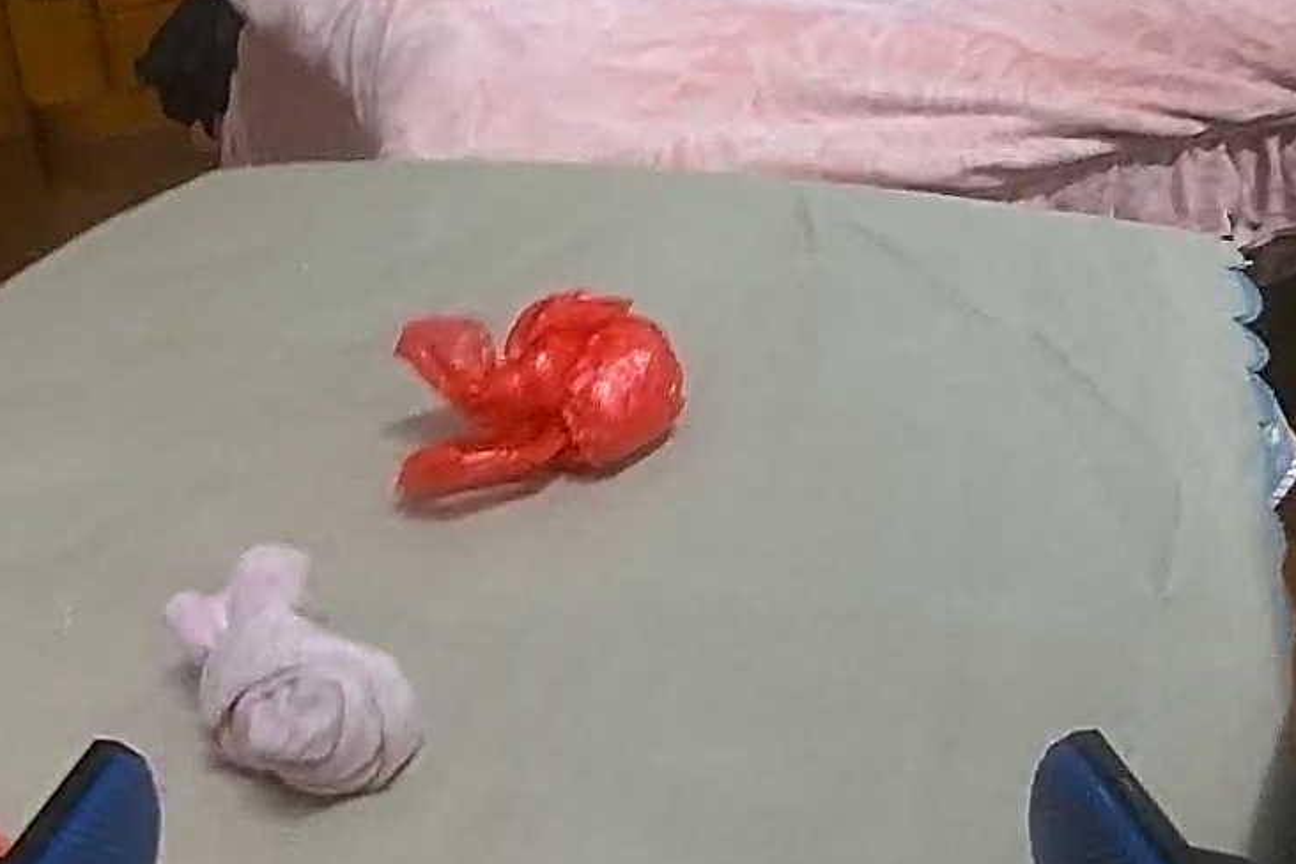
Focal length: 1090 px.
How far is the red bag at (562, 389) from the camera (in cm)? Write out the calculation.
Real size ≈ 7.1 cm
Edges: (442, 411), (682, 368)
Size in pixels = √((682 − 442)² + (411 − 368)²) = 244 px
Depth = focal length × real size ÷ size in pixels = 1090 × 7.1 ÷ 244 = 31.7 cm
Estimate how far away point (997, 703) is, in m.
0.23
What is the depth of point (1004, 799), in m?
0.20
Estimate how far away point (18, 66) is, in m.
2.93
